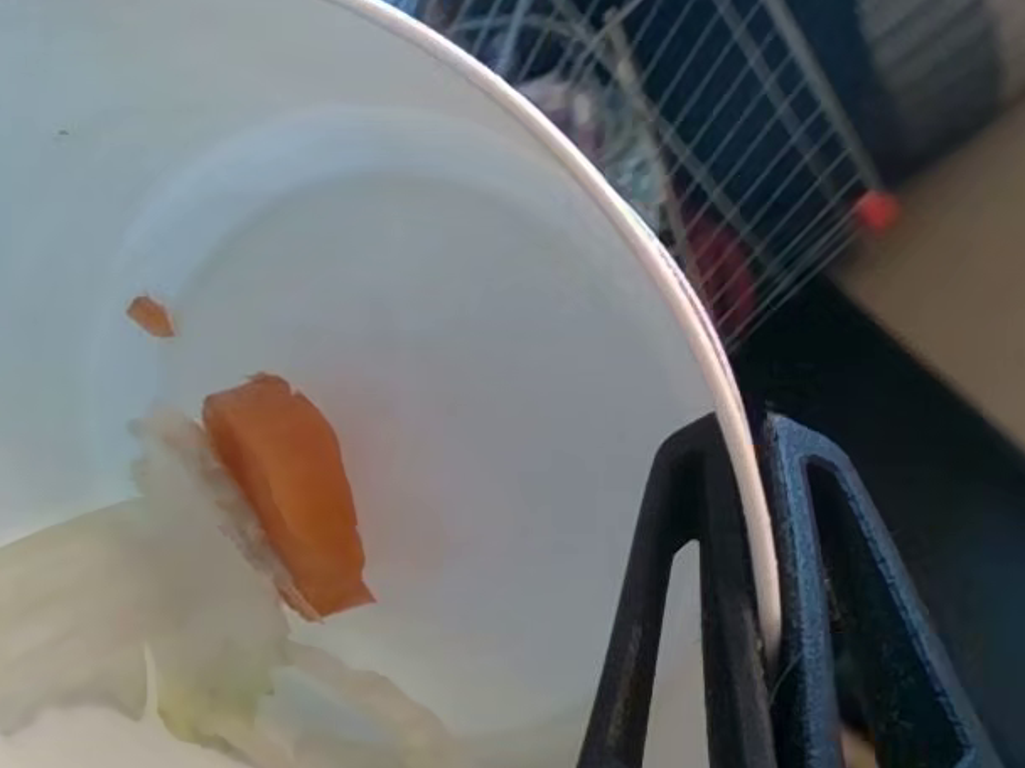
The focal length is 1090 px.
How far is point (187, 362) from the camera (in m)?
0.16
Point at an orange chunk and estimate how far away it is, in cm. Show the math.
Position in the image: (287, 490)
Edge pixels: (244, 382), (357, 604)
Span in the image = √((357 - 244)² + (604 - 382)²) = 249 px
Real span ≈ 3.7 cm
Depth = focal length · real span / span in the image = 1090 · 3.7 / 249 = 16.2 cm
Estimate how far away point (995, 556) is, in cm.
92.6
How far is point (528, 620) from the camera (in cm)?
16.1
